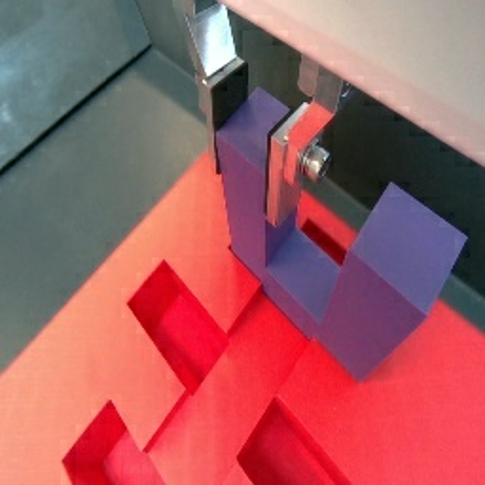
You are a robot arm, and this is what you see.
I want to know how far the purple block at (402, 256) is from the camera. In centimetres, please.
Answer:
It's roughly 10.5 centimetres from the lens.
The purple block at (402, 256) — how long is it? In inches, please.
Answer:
3.1 inches end to end.
